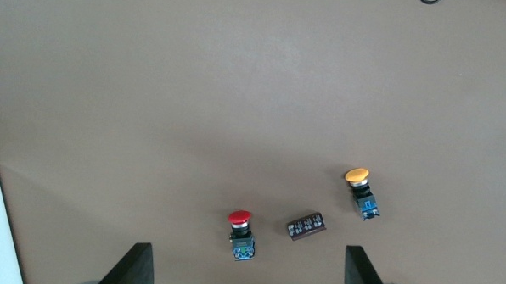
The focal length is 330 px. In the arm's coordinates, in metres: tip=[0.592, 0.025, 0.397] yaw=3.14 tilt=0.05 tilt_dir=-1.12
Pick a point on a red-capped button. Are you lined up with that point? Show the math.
Red-capped button: at (240, 217)
Going straight down, the gripper lands at: (270, 152)
Offset right in the image ≈ -0.051 m
Offset up in the image ≈ -0.106 m
Image right, in the arm's axes = (cos(yaw), sin(yaw)) = (cos(3.14), sin(3.14)) = (-1.000, 0.002)
Image up, in the arm's axes = (-sin(yaw), cos(yaw)) = (-0.002, -1.000)
Move = offset right * image right + offset up * image up = -0.051 * (-1.000, 0.002) + (-0.106) * (-0.002, -1.000) = (0.051, 0.106) m
Goal = tip + move = (0.592, 0.025) + (0.051, 0.106) = (0.643, 0.131) m
Distance to move = sqrt(0.051^2 + 0.106^2) = 0.118 m
Lined up (within 0.02 m)? 0.118 >= 0.02, so no
